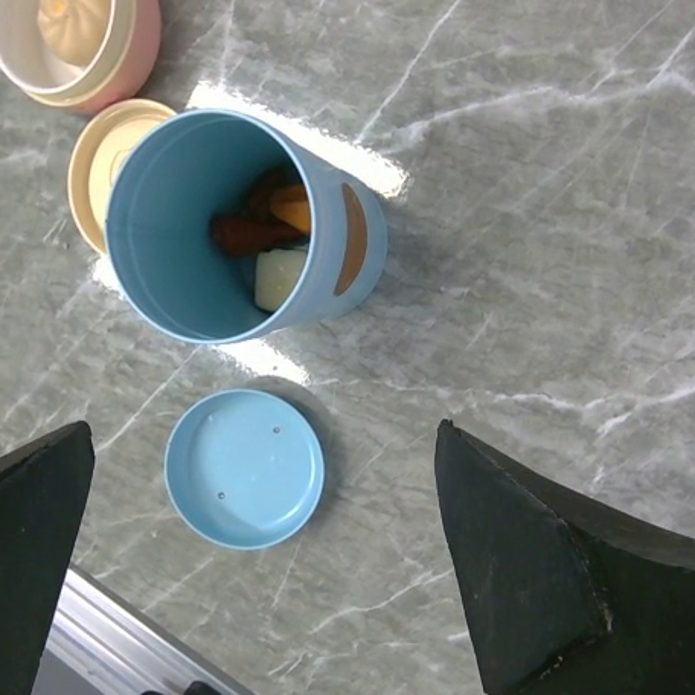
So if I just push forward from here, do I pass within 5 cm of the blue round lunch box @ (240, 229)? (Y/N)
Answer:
N
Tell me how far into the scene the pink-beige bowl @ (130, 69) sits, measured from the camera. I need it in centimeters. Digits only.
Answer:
40.7
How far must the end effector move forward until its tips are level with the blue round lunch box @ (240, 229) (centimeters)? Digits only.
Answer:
22.5
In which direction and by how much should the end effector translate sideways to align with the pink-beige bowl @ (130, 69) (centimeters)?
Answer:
10.0 to the left
